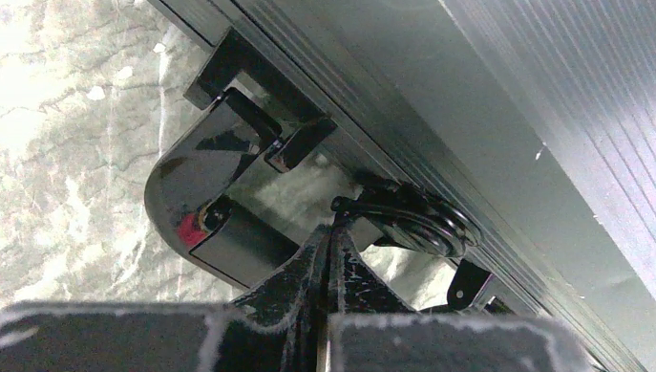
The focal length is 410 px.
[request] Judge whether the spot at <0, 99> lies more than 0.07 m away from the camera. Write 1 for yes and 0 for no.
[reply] 1
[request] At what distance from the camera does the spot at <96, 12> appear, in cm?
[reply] 12.7 cm
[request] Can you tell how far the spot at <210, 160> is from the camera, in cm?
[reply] 11.5 cm
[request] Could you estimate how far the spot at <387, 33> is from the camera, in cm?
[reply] 6.7 cm
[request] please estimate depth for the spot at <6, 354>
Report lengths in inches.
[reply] 1.3 in
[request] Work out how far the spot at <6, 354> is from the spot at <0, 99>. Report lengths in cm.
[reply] 11.7 cm
